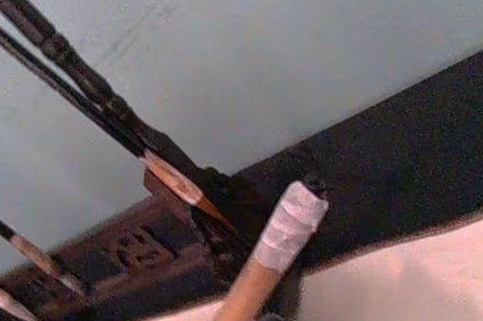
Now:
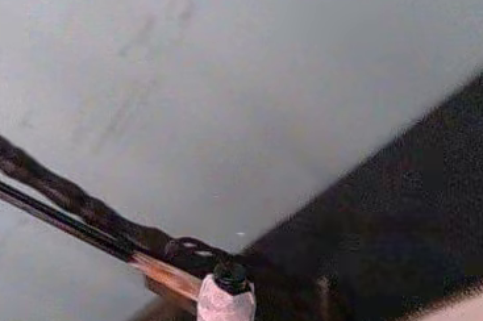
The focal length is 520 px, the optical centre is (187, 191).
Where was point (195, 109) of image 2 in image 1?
[199, 44]
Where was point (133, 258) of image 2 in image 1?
[143, 154]
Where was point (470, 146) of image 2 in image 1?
[434, 122]
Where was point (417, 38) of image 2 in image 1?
[411, 21]
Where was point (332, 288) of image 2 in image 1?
hidden
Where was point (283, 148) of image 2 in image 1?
[270, 96]
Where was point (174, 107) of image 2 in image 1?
[180, 37]
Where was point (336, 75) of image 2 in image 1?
[333, 39]
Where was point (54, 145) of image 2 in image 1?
hidden
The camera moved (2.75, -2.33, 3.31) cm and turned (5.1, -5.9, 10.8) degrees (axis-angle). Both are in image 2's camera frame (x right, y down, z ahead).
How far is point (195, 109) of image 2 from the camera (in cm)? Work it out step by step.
In image 1: (199, 44)
Lens distortion: small
Corrected for the turn = (199, 44) rotated by (-5.1, 5.9, -10.8) degrees = (229, 87)
Parallax in x = 229 - 195 = 34 px
Pixels from centre = 229 - 187 = 42 px
Depth = (focal length * move right - pixels from centre * move ahead) / parallax = (520 * 2.75 - 42 * 3.31) / 34 = (1430 - 139.02) / 34 = 1290.98 / 34 = 38.0 cm
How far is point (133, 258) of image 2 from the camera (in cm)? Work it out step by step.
In image 1: (143, 154)
Lens distortion: small
Corrected for the turn = (143, 154) rotated by (-5.1, 5.9, -10.8) degrees = (195, 204)
Parallax in x = 195 - 133 = 62 px
Pixels from centre = 195 - 187 = 8 px
Depth = (focal length * move right - pixels from centre * move ahead) / parallax = (520 * 2.75 - 8 * 3.31) / 62 = (1430 - 26.48) / 62 = 1403.52 / 62 = 22.6 cm
